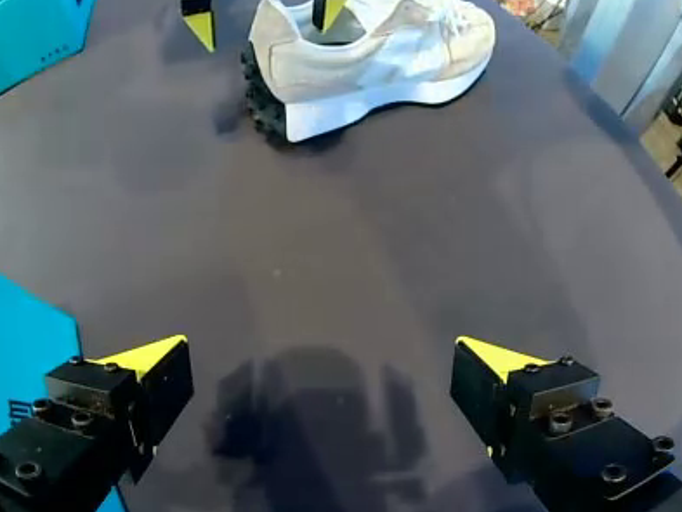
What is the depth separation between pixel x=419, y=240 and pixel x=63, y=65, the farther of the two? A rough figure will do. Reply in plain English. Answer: Pixel x=63, y=65 sits deeper in the scene than pixel x=419, y=240, by 85 mm.
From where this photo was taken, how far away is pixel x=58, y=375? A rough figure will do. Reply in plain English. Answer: From the viewpoint of this photo, pixel x=58, y=375 is 64 mm away.
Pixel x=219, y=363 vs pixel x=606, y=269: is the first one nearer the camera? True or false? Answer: True.
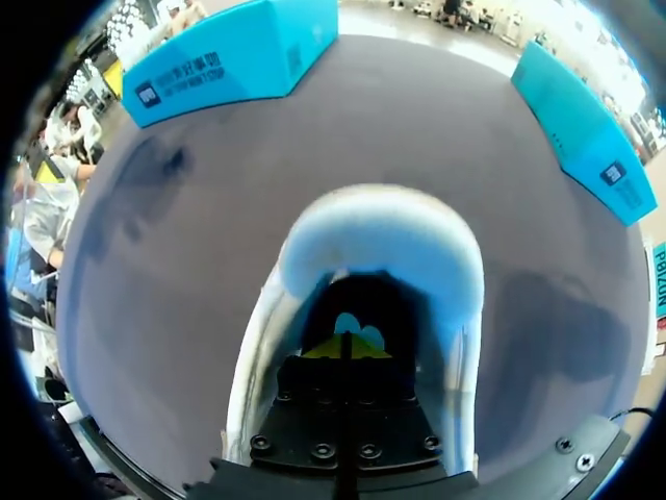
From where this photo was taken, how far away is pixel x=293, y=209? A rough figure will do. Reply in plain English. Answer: From the viewpoint of this photo, pixel x=293, y=209 is 167 mm away.
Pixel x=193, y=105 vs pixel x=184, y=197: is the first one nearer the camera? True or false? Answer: False.
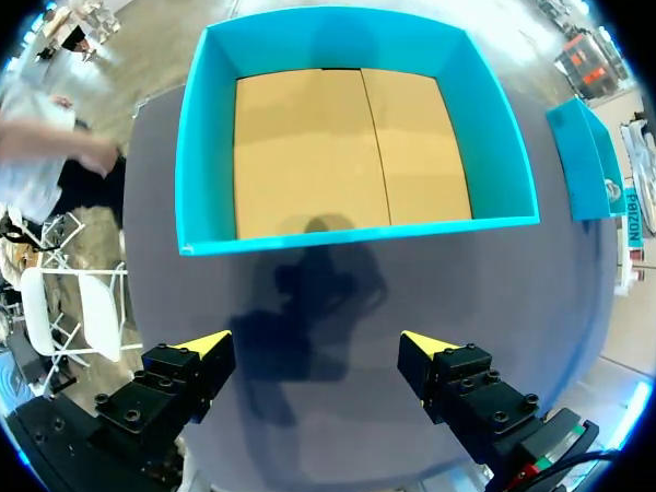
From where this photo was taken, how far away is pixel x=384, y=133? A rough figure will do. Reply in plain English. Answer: From the viewpoint of this photo, pixel x=384, y=133 is 311 mm away.
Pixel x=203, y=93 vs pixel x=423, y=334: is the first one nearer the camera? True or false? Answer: True.
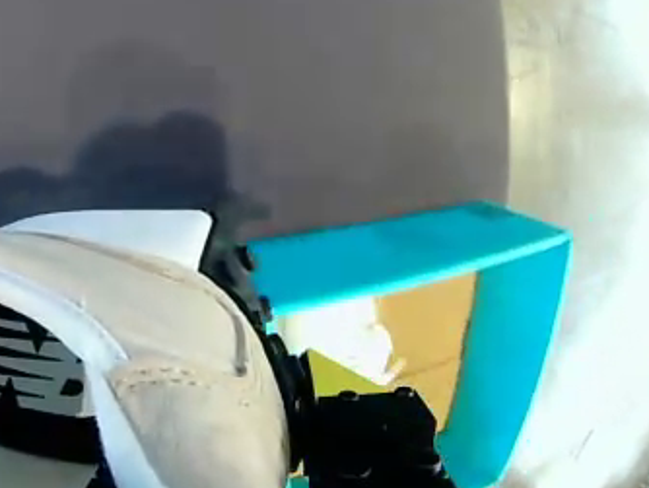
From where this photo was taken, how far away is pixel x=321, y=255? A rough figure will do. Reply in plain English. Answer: From the viewpoint of this photo, pixel x=321, y=255 is 345 mm away.
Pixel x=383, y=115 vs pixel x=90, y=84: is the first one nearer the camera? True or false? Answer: False.
